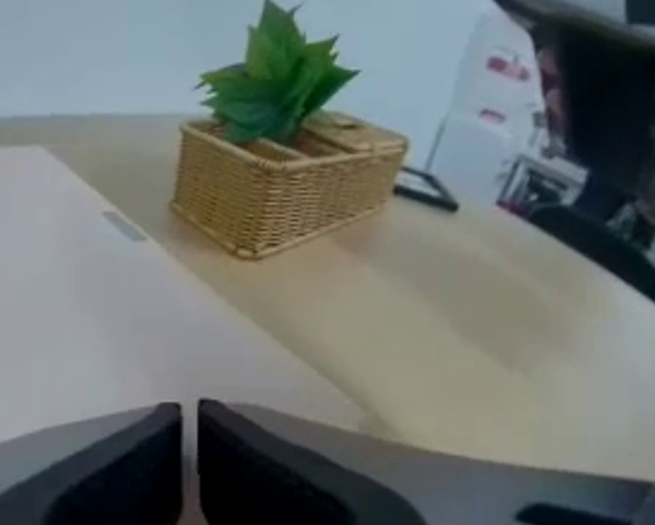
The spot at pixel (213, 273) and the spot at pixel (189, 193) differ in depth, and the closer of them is the spot at pixel (213, 273).
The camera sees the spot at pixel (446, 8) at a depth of 50.2 inches.
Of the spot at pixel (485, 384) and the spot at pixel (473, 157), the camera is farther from the spot at pixel (473, 157).
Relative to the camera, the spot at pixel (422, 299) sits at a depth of 13.5 inches.
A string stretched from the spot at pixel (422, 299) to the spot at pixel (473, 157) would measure 64.0 inches.
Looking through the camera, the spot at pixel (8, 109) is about 17.0 inches away.
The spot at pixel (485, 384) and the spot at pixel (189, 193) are 11.4 inches apart.
